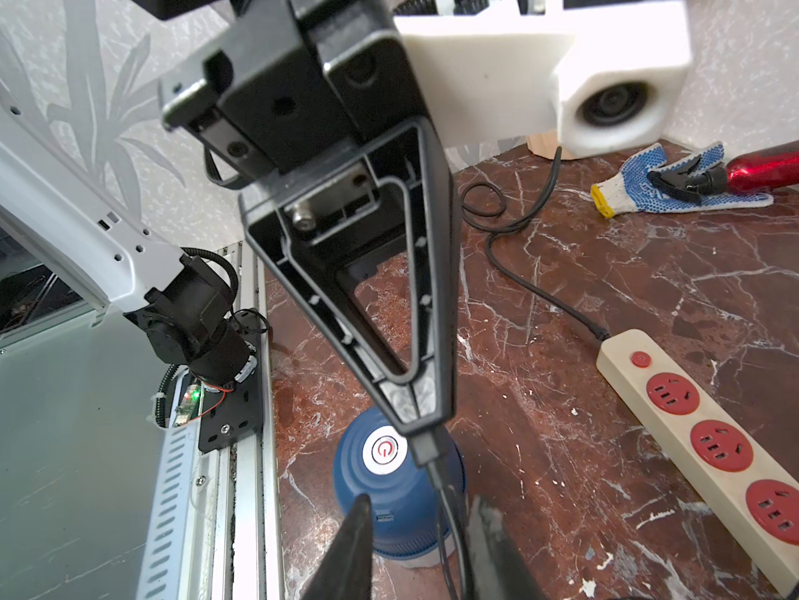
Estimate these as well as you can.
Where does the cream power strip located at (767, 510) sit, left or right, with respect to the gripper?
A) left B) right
B) right
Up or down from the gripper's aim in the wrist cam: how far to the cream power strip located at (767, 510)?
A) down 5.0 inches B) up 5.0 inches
A) down 5.0 inches
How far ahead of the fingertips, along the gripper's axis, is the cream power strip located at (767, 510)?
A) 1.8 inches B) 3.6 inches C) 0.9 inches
B) 3.6 inches
